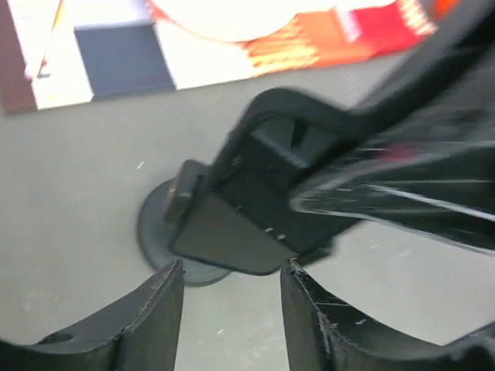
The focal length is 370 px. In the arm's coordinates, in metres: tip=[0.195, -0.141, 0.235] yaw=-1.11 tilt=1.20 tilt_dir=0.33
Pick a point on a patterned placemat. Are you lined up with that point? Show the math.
Patterned placemat: at (112, 45)
Spot straight below the gripper: (163, 309)
Offset right in the picture ≈ -0.072 m
Offset up in the picture ≈ 0.277 m
Picture right, in the arm's axes = (cos(yaw), sin(yaw)) = (cos(-1.11), sin(-1.11)) = (0.445, -0.896)
Picture up, in the arm's axes = (-sin(yaw), cos(yaw)) = (0.896, 0.445)
Move = offset right × picture right + offset up × picture up = -0.072 × (0.445, -0.896) + 0.277 × (0.896, 0.445) = (0.216, 0.188) m
Target = tip + move = (0.195, -0.141) + (0.216, 0.188) = (0.411, 0.047) m
Distance to move = √(0.216² + 0.188²) = 0.286 m
Lined up (within 0.02 m)? 0.286 ≥ 0.02, so no
